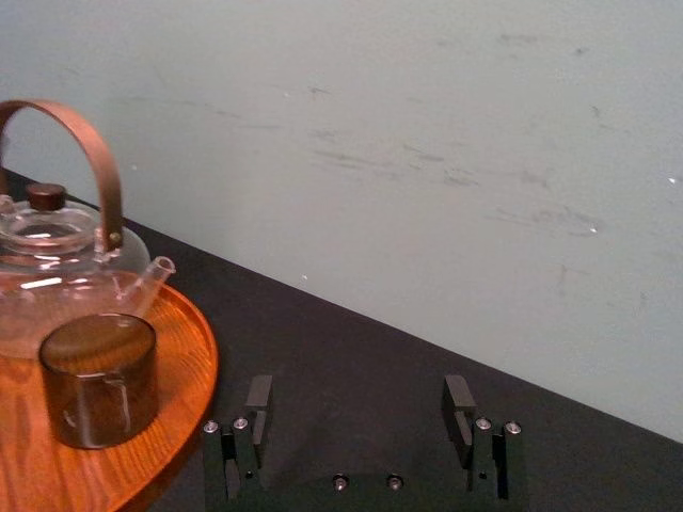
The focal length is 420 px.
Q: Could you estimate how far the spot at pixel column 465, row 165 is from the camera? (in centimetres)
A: Estimated at 37.8 cm.
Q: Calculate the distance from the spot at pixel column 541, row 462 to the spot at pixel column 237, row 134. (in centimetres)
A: 43.7 cm
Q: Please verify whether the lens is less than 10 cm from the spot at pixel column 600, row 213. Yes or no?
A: No.
